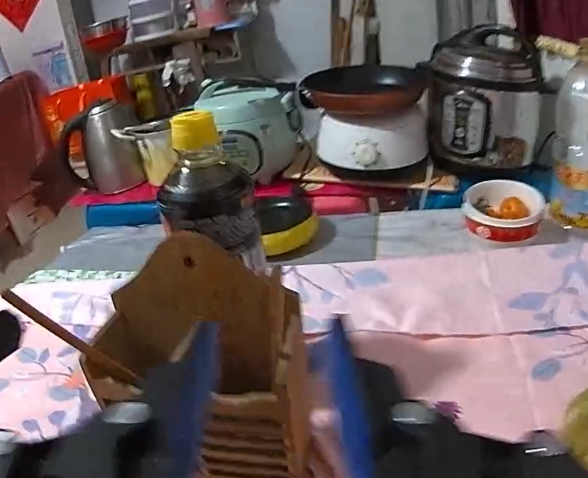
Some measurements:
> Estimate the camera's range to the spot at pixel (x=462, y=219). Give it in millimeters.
Roughly 676 mm.
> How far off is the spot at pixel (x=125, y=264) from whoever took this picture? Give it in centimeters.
Roughly 70 cm.
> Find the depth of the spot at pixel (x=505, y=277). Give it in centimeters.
Roughly 49 cm.
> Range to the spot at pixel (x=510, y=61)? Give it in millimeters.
Roughly 718 mm.
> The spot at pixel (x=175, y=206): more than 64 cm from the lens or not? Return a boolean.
False
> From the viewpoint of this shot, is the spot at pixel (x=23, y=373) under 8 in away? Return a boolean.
False
